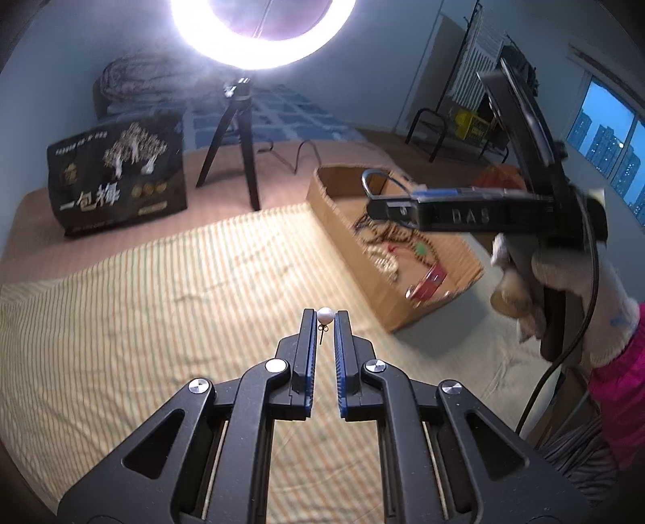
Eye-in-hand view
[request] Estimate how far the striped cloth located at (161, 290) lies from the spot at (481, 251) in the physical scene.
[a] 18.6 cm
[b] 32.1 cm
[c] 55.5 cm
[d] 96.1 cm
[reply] c
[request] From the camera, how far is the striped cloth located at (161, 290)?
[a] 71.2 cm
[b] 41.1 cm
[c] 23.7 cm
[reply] c
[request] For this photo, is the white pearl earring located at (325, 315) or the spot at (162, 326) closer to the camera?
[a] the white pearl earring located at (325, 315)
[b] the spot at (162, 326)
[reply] a
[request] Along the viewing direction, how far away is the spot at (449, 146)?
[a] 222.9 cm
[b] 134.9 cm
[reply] a
